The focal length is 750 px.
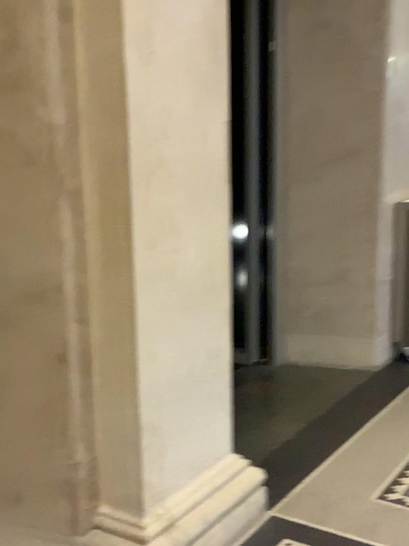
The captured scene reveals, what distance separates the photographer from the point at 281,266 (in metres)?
4.58

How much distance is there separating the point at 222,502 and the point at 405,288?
2329mm

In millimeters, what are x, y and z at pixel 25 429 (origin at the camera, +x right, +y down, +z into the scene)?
(-561, 490, 2395)

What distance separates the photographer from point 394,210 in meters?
4.53

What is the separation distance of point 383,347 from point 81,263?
2.81 meters

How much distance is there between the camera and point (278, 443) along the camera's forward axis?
3.52m

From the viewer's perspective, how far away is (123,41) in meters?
2.11

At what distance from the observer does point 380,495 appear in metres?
3.00

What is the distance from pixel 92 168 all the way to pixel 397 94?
2857 mm

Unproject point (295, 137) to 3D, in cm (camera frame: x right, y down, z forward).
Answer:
(54, -80, 440)

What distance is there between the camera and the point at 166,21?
2.29 meters

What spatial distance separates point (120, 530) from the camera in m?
2.37

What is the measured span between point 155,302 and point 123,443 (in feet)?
1.47

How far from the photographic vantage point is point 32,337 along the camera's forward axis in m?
2.33

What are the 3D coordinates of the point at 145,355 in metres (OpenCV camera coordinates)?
(-0.18, 0.25, 2.33)

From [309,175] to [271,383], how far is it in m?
1.24

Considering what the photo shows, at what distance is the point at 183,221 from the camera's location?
8.10ft

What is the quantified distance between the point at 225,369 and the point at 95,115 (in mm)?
1082
